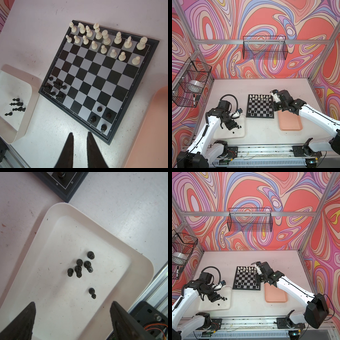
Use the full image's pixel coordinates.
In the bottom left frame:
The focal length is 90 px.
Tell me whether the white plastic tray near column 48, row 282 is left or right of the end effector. Left.
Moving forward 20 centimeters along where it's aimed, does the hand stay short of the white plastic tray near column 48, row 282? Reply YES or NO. NO.
